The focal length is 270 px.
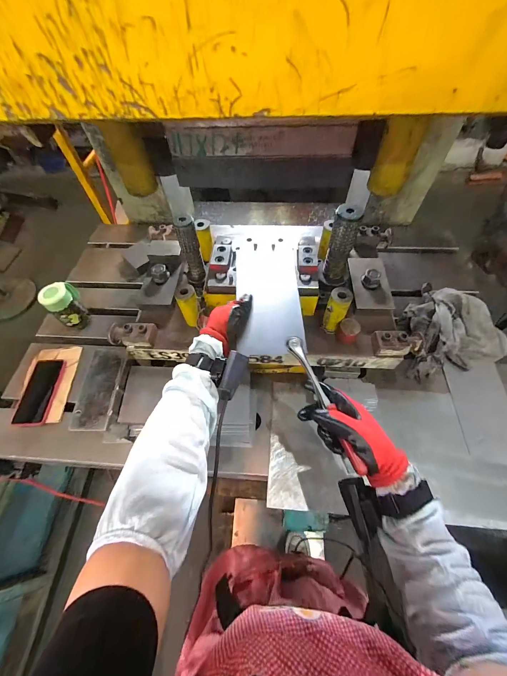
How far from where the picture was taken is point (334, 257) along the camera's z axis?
52.9 cm

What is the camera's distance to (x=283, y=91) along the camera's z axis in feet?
0.33

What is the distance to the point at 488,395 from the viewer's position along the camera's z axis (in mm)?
630

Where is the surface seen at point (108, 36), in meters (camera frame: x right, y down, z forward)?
(-0.050, -0.102, 0.091)

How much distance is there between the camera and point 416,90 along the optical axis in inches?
3.85

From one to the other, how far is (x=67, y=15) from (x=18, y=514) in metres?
1.60

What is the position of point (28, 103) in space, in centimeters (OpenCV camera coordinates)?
(-9.1, -9.5, 10.9)

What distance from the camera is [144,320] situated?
811 millimetres

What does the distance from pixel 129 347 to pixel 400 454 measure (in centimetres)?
52.3

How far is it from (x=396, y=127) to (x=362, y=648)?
463 mm

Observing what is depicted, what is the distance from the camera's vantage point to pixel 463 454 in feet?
1.82

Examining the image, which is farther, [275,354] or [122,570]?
[275,354]

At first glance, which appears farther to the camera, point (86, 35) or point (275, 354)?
point (275, 354)

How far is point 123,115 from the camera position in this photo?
0.11m

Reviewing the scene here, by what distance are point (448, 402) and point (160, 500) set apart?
2.115 feet

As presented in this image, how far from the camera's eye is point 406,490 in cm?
32.6

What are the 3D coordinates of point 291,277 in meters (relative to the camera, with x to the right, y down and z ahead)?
(0.076, -0.123, 0.544)

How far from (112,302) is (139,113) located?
2.686 feet

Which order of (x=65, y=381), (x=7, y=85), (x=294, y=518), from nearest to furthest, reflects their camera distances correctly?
(x=7, y=85)
(x=65, y=381)
(x=294, y=518)

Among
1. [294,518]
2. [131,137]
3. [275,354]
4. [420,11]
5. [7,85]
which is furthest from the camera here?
[294,518]

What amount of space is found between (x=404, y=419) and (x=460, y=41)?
651mm

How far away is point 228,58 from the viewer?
0.309ft

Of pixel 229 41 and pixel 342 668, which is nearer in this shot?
pixel 229 41
